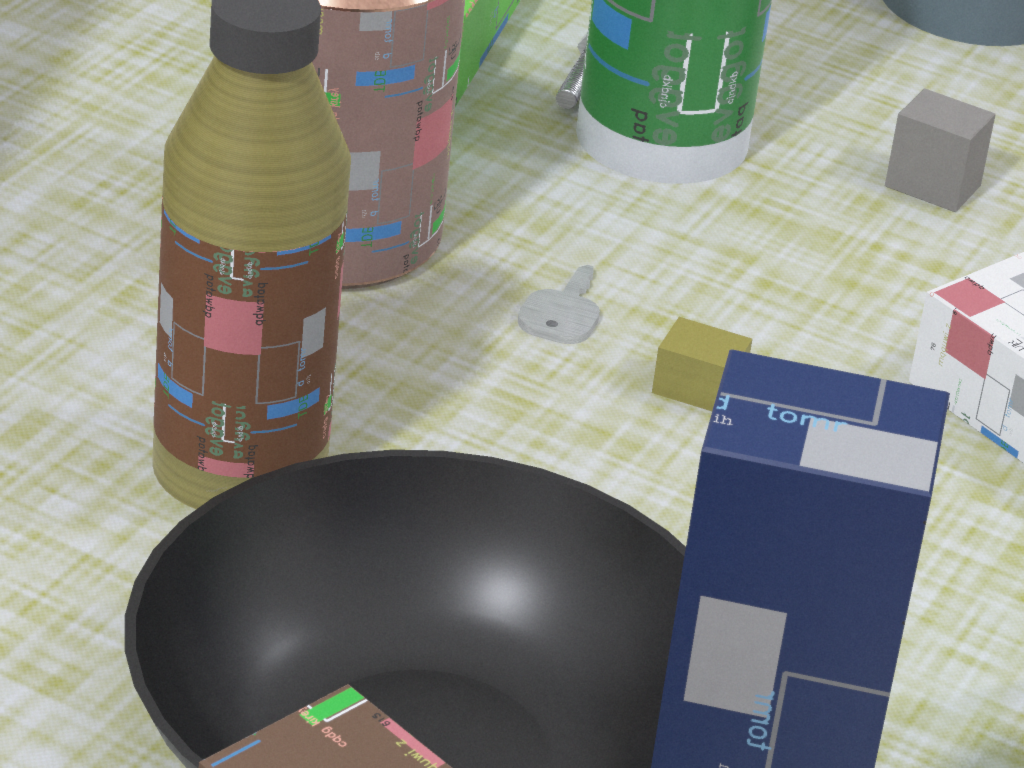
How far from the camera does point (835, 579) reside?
70.7 cm

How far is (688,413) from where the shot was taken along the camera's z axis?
1.032 m

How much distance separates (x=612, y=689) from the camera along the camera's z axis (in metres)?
0.901

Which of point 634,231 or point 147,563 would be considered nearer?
point 147,563

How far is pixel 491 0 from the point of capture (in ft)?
3.894

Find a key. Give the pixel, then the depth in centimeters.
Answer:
(561, 311), 106.6 centimeters

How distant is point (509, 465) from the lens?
3.038 ft

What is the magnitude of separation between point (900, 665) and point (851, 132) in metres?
0.297

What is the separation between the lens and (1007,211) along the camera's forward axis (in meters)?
1.149

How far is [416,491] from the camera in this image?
927 mm

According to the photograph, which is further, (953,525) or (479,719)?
(953,525)

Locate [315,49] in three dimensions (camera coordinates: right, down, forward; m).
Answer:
(-0.054, -0.092, 0.901)

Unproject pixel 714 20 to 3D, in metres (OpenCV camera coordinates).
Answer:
(0.068, -0.122, 1.107)

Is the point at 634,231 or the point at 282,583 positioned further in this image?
the point at 634,231

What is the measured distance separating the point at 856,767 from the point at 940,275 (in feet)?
1.317

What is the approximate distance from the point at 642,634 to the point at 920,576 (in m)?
0.111

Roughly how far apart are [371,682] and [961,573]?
18.9cm

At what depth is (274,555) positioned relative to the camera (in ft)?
2.994

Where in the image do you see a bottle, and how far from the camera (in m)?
(250,257), 0.914 m
